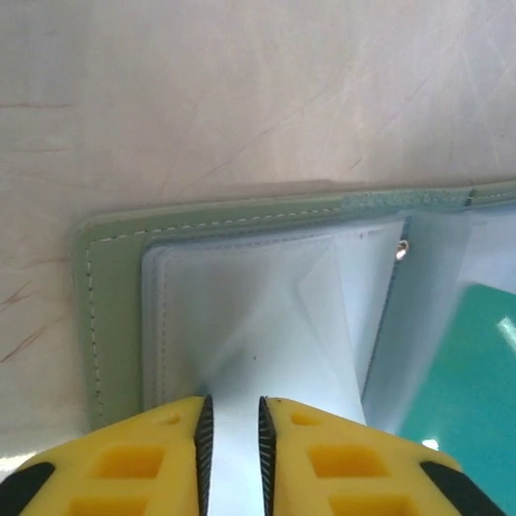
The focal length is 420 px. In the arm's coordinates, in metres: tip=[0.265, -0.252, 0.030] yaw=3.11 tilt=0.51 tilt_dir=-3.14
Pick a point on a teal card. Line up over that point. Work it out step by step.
Teal card: at (498, 403)
Where the gripper would land: (230, 411)
Error right in the picture ≈ 0.059 m
Error up in the picture ≈ -0.004 m
Picture right, in the arm's axes = (cos(yaw), sin(yaw)) = (cos(3.11), sin(3.11)) = (-1.000, 0.032)
Picture up, in the arm's axes = (-sin(yaw), cos(yaw)) = (-0.032, -1.000)
Move = error right × picture right + error up × picture up = 0.059 × (-1.000, 0.032) + (-0.004) × (-0.032, -1.000) = (-0.059, 0.006) m
New position = tip + move = (0.265, -0.252) + (-0.059, 0.006) = (0.206, -0.246) m
Distance to move = √((-0.059)² + 0.006²) = 0.059 m
Lined up before moving (within 0.02 m)? 0.059 ≥ 0.02, so no
